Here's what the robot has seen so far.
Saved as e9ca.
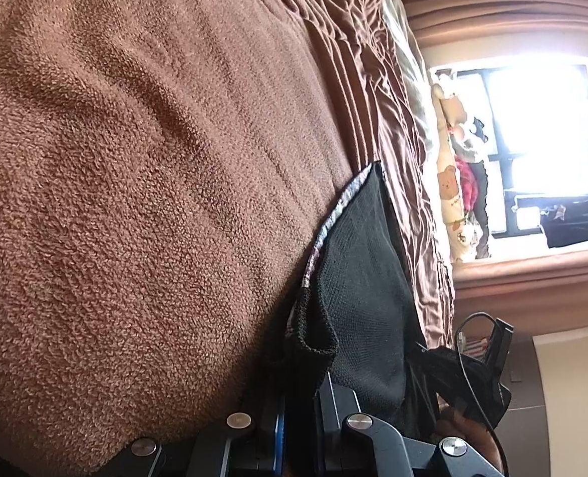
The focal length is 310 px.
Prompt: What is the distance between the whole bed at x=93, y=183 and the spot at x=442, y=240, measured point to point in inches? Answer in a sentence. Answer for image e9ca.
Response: Going straight from the whole bed at x=93, y=183 to the spot at x=442, y=240 covers 54.8 inches.

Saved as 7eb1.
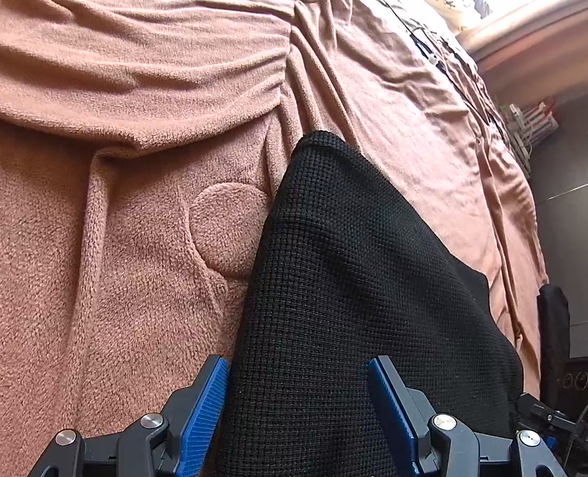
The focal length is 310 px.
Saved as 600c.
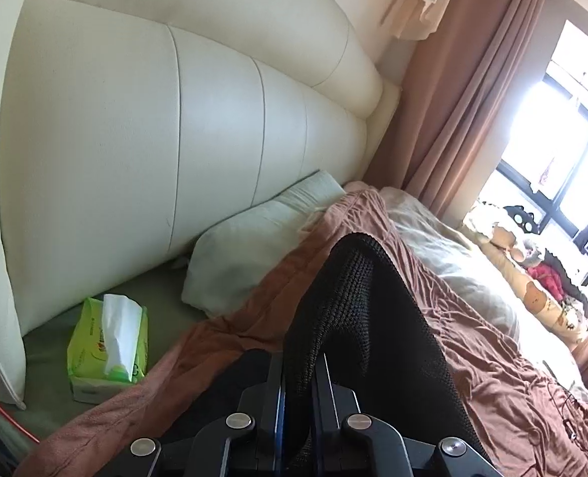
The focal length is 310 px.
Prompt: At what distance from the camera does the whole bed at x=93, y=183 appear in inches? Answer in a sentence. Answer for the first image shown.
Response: The whole bed at x=93, y=183 lies at roughly 2.7 inches from the camera.

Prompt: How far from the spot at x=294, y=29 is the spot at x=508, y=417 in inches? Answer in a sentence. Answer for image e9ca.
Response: The direct distance between the spot at x=508, y=417 and the spot at x=294, y=29 works out to 86.9 inches.

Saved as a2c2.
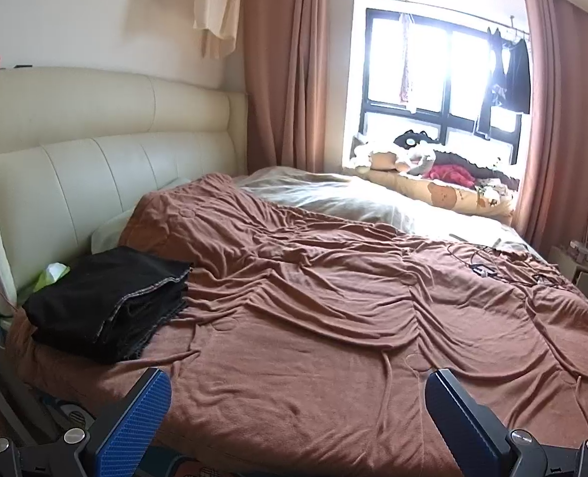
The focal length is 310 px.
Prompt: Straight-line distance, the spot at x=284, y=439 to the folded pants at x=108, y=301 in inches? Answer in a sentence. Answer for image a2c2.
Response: A string stretched from the spot at x=284, y=439 to the folded pants at x=108, y=301 would measure 13.5 inches.

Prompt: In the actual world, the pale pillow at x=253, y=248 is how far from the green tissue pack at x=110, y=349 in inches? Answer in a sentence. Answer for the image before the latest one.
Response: A string stretched from the pale pillow at x=253, y=248 to the green tissue pack at x=110, y=349 would measure 10.8 inches.

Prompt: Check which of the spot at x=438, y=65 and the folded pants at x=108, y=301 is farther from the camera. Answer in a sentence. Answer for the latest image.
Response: Given the spot at x=438, y=65 and the folded pants at x=108, y=301, the farther one from the lens is the spot at x=438, y=65.

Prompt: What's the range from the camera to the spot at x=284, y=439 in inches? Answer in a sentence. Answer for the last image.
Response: The camera is separated from the spot at x=284, y=439 by 13.1 inches.

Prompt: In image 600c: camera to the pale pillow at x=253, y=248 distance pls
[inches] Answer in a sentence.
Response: The image puts the pale pillow at x=253, y=248 at a depth of 19.1 inches.

